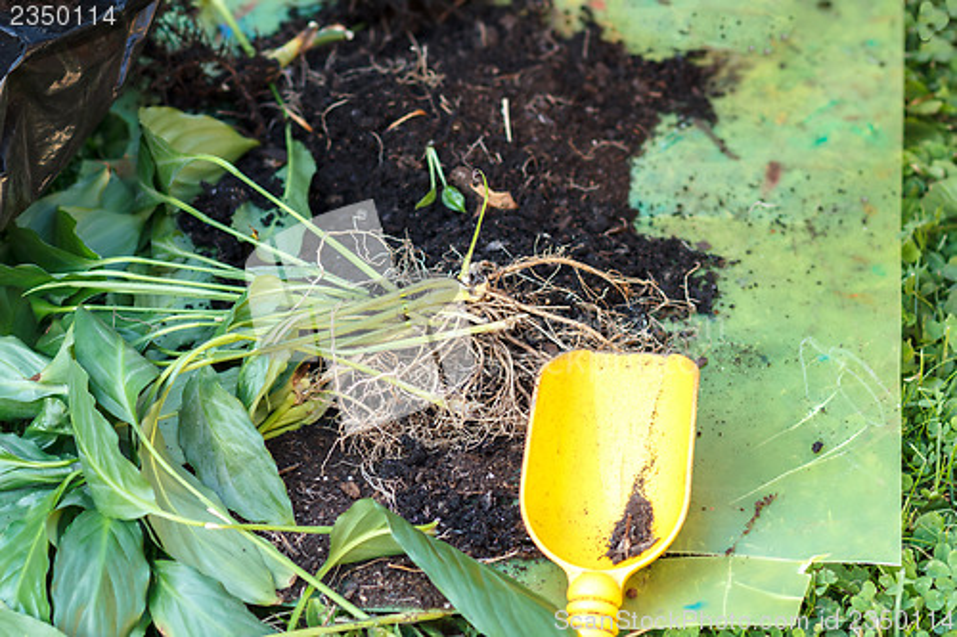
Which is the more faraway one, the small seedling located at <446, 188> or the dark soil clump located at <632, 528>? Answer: small seedling
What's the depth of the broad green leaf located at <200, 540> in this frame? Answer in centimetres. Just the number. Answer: 74.9
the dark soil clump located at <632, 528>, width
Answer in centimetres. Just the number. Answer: 2.2
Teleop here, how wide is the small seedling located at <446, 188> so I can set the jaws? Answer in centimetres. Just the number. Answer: 2.6
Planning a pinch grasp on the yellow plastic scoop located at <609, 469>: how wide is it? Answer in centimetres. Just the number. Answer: 8.8
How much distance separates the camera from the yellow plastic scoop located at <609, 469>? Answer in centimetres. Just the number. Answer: 78.7
